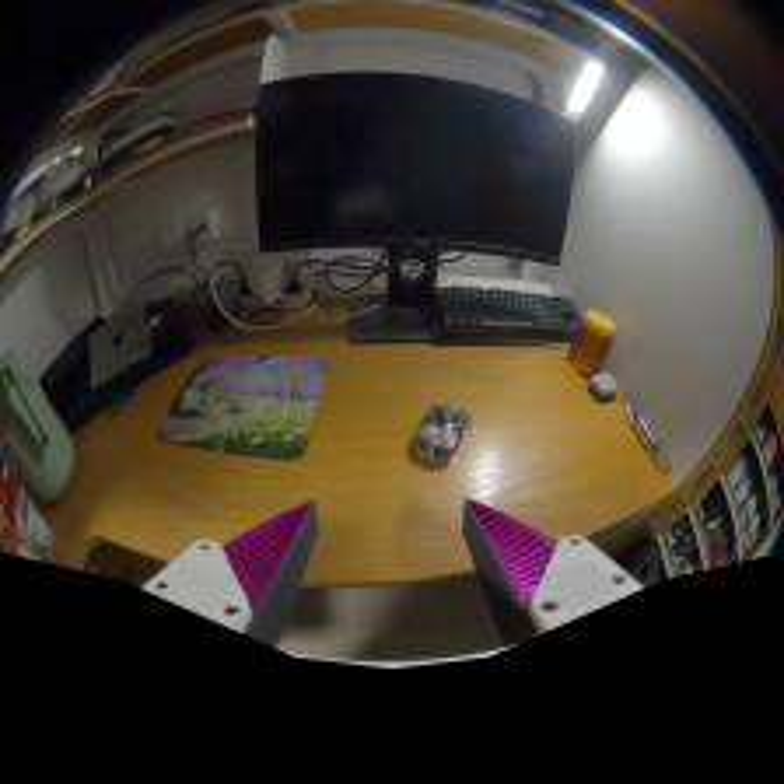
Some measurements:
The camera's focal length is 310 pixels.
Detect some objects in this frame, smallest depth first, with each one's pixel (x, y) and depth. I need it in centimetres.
- computer mouse: [439, 435]; 38.1 cm
- black computer monitor: [411, 166]; 38.3 cm
- floral mouse pad: [264, 407]; 43.7 cm
- small white round object: [603, 386]; 47.5 cm
- orange bottle: [596, 330]; 48.1 cm
- black keyboard: [460, 313]; 56.4 cm
- white power adapter: [267, 274]; 56.9 cm

